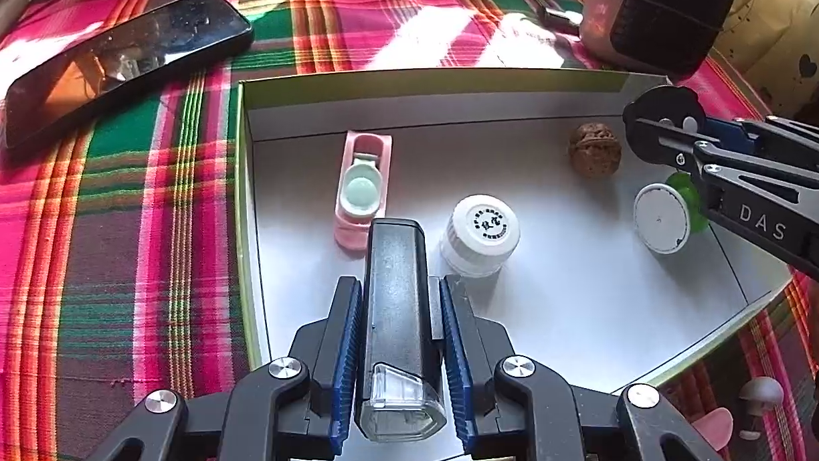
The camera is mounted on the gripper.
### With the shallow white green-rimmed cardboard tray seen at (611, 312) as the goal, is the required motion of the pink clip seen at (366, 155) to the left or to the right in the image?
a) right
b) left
a) right

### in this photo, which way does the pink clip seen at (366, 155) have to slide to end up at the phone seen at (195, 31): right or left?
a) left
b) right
a) left

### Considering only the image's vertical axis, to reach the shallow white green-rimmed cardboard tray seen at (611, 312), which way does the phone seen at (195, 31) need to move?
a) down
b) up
a) down

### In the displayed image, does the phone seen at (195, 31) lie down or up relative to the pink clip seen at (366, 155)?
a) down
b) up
b) up

